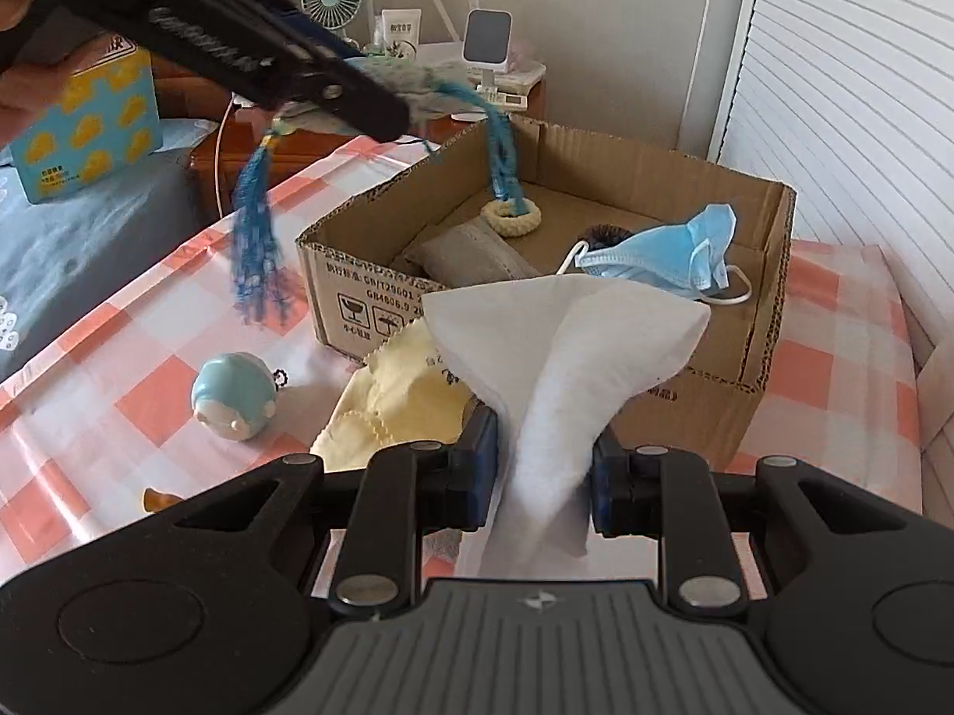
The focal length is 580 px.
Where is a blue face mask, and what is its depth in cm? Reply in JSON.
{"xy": [674, 258], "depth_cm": 39.1}
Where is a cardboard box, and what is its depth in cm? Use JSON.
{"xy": [583, 177], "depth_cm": 49.2}
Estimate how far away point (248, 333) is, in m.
0.354
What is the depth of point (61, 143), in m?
0.581
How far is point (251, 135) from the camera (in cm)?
72.9
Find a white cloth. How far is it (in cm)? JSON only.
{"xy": [552, 353], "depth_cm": 13.9}
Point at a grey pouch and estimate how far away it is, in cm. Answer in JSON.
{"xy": [462, 258], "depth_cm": 37.3}
